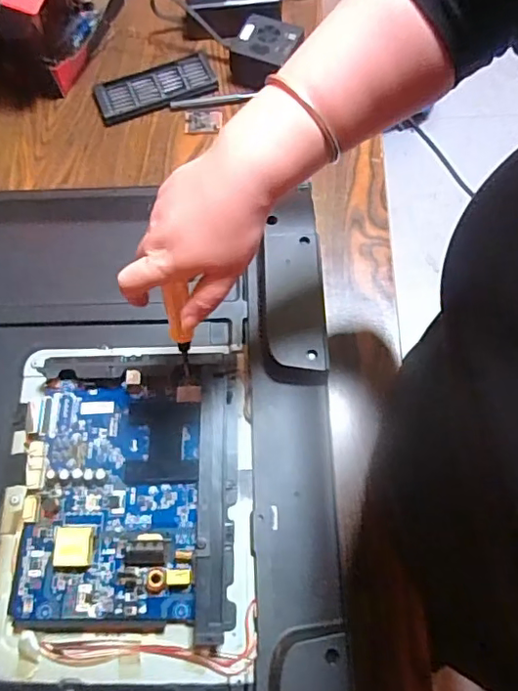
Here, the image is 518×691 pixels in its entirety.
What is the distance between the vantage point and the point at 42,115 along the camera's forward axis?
67.7cm

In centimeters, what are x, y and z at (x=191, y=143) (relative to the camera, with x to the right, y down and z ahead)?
(-8.3, -24.7, 66.7)

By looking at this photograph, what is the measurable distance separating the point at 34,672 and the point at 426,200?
4.323ft

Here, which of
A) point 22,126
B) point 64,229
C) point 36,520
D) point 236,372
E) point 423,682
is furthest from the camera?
point 22,126

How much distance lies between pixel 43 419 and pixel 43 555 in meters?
0.114

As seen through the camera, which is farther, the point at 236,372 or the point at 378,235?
the point at 378,235

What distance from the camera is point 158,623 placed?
17.35 inches

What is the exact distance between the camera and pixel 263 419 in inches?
19.54

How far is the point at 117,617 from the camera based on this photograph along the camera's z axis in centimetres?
43.6

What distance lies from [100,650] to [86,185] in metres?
0.483

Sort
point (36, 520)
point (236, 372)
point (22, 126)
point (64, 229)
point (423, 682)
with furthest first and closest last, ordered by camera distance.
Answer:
point (22, 126), point (64, 229), point (236, 372), point (36, 520), point (423, 682)

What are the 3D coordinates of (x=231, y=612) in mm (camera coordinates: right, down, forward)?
(-23, 210, 445)

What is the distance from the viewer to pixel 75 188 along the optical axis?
0.640 m

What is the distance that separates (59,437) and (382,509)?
0.287 meters

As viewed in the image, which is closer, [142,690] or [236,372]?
[142,690]

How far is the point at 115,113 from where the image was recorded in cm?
67.4

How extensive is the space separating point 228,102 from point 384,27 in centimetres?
42.4

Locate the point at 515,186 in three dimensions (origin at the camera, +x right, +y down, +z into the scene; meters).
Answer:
(0.117, -0.073, 0.254)

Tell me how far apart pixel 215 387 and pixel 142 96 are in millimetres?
409

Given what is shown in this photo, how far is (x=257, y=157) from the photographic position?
12.72 inches

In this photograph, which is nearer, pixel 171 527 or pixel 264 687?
pixel 264 687

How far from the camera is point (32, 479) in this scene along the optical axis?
473mm

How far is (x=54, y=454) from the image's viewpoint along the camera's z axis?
0.484 metres
